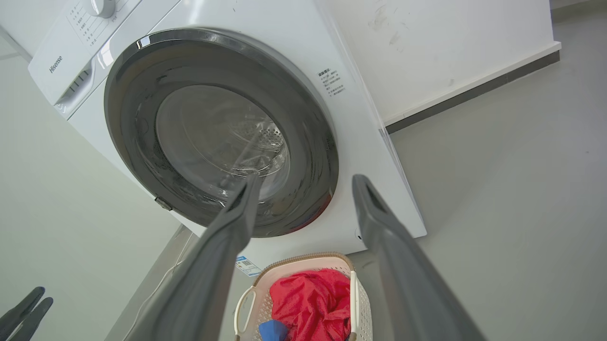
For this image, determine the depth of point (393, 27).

approximately 82.7 cm

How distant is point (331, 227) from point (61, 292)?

approximately 109.3 cm

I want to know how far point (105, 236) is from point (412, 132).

approximately 146.6 cm

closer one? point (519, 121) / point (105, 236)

point (519, 121)

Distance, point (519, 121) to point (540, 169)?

approximately 23.1 cm

